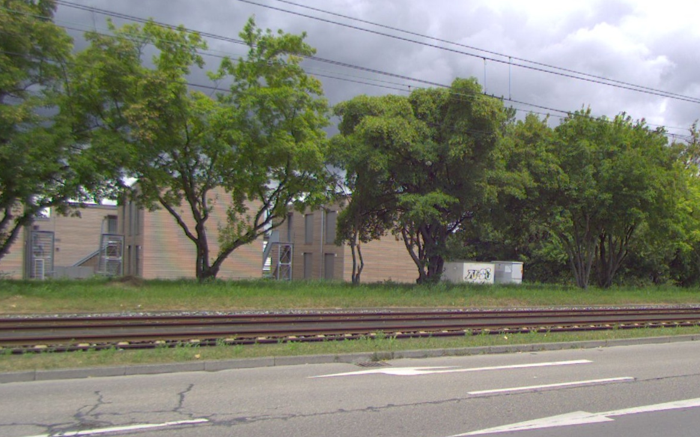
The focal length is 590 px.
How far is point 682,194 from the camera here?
109ft

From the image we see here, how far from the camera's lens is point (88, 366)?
8.23 meters

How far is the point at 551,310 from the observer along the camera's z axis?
1912 cm

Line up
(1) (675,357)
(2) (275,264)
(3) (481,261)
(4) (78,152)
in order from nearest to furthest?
(1) (675,357) → (4) (78,152) → (3) (481,261) → (2) (275,264)

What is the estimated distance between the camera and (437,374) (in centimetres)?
804

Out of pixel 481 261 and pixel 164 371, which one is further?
pixel 481 261

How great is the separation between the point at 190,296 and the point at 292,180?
6.93 meters

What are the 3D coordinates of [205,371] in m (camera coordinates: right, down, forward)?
(-1.96, 2.03, 8.37)

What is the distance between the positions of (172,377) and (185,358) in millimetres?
790

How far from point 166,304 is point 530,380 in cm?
1201

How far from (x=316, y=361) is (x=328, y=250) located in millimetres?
33457

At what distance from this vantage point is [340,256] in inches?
1585

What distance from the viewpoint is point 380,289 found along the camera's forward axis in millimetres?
21637

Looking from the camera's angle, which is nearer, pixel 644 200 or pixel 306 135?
pixel 306 135

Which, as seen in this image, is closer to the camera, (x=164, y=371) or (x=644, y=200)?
(x=164, y=371)

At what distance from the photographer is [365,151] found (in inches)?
812

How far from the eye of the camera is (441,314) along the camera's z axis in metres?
17.4

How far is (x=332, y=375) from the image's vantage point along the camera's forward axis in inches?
311

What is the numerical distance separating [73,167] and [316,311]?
807cm

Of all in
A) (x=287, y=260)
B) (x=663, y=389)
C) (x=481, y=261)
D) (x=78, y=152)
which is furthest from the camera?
(x=287, y=260)

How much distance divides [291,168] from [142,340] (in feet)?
38.8

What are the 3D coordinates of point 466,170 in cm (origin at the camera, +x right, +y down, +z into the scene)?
(469, -187, 2359)

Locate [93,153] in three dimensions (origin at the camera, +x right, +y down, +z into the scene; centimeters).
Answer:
(-709, -169, 1816)
